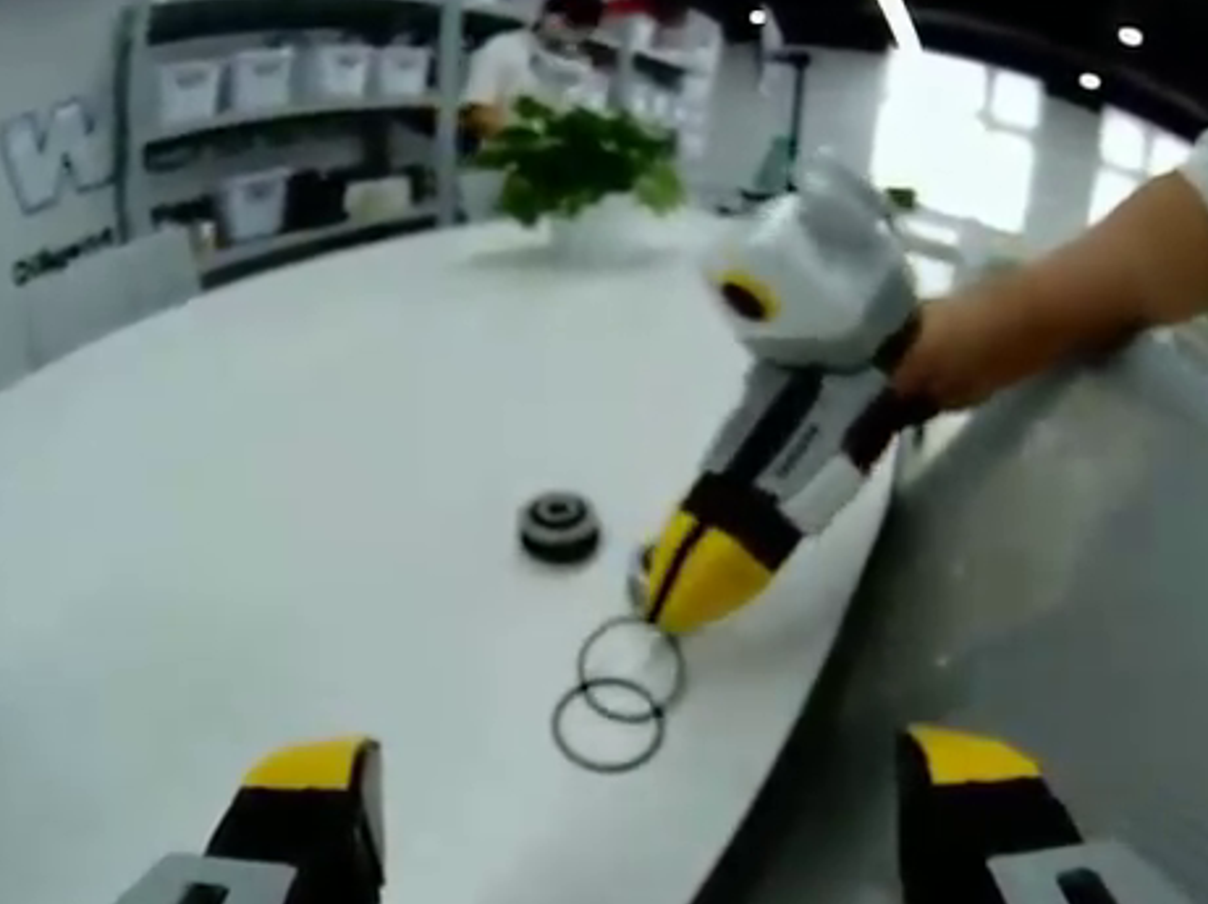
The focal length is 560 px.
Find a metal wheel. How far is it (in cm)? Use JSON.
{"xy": [556, 527], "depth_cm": 28.1}
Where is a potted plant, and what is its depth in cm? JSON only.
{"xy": [577, 155], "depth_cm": 77.4}
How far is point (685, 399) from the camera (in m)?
0.458
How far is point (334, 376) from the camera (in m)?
0.479
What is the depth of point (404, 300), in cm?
69.9
